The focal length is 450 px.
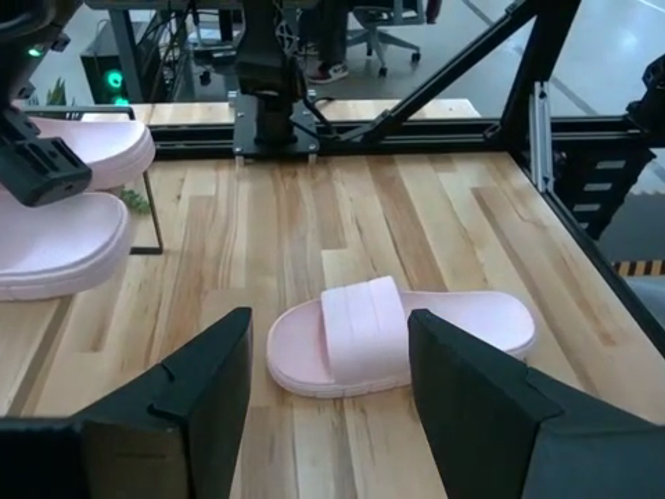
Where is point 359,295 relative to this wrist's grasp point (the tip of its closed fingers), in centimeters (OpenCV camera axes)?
(2.3, 2.3, 30.6)

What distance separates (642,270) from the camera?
6.353ft

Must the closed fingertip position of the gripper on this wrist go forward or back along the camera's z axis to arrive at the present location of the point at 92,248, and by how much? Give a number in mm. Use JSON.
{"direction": "forward", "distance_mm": 161}

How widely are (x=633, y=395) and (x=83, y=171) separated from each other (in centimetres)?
48.8

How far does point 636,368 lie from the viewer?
448mm

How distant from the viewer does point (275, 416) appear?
0.381m

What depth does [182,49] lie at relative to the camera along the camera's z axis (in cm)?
255.3

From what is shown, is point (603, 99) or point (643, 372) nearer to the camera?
point (643, 372)

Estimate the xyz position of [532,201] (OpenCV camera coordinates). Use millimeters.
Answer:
(273, -65, 639)

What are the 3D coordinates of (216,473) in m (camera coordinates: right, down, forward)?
(-0.020, 0.038, 0.075)

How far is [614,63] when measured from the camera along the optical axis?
3.508m

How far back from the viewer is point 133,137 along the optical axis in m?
0.311

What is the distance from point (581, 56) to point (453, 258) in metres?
3.818

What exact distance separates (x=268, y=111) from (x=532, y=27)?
1.206 feet

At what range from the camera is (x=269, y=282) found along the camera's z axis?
19.48 inches

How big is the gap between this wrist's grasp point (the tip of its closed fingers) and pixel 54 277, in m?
0.225

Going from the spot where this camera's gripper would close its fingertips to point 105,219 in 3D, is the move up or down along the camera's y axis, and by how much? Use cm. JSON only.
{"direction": "up", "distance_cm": 4.0}

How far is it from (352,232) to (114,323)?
293 mm

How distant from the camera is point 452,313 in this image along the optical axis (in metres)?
0.443

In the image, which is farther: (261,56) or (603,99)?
(603,99)

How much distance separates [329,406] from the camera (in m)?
0.392

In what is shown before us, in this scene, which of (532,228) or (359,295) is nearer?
(359,295)

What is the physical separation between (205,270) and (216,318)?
0.070 metres

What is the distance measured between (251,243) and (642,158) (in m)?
0.657

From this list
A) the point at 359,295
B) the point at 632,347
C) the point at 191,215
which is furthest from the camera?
the point at 191,215

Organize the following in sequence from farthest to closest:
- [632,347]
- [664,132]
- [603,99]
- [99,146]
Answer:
[603,99], [664,132], [632,347], [99,146]

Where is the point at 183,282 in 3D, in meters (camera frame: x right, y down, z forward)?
(-0.165, 0.036, 0.486)
